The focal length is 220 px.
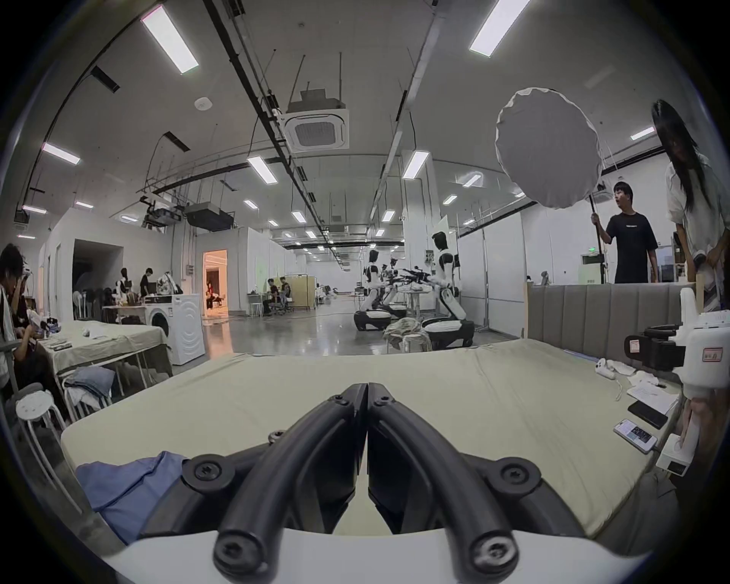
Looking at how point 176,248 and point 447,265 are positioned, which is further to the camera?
point 176,248

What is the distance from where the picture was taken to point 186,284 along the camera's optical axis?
19.098 ft

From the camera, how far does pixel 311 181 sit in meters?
7.407

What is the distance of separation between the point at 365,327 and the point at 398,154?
5.741 metres

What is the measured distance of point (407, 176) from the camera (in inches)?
182.69

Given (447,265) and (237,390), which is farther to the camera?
(447,265)

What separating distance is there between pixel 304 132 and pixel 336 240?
6.182m

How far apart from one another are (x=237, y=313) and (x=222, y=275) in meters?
1.625

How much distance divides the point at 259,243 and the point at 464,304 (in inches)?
281.76

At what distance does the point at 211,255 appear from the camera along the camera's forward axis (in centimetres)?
674.6

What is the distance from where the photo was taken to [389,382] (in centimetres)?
79.5

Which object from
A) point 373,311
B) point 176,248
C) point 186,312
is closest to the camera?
point 186,312

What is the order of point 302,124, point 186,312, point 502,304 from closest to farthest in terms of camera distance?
point 186,312, point 302,124, point 502,304

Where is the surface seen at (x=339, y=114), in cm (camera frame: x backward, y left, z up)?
(-236.9, 36.5, 253.4)

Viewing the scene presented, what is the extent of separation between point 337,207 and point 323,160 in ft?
8.764

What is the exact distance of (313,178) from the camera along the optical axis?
7231mm

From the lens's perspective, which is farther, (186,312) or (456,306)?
(456,306)

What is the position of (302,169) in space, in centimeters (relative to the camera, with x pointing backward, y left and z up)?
(-672.9, 225.7, 442.3)

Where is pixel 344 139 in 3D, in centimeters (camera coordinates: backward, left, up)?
(-299.8, 34.6, 255.0)

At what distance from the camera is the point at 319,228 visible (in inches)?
331.09

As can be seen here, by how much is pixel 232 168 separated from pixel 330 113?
9.525ft

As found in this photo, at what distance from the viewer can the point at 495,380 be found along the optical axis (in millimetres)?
696

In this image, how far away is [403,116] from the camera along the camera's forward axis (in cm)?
338.7
